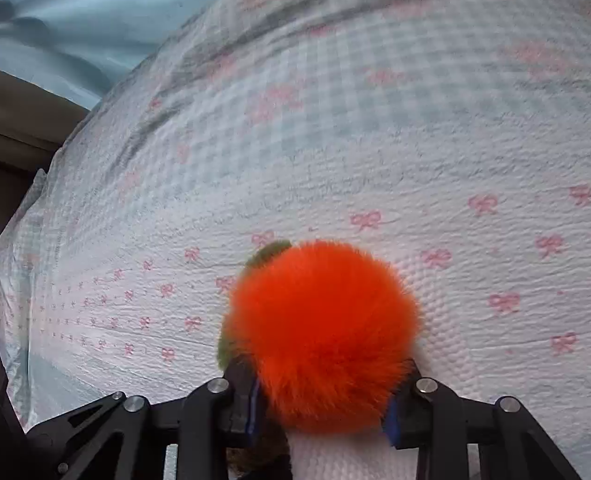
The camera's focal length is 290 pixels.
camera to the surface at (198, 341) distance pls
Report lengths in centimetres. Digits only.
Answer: 17.4
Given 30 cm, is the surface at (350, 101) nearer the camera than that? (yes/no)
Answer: Yes.
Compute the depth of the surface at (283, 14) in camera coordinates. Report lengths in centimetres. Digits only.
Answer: 22.0
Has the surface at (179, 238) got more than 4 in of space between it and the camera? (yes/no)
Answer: Yes.
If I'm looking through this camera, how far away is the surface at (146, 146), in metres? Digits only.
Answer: 0.287
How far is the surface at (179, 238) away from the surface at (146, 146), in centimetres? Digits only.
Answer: 15.6
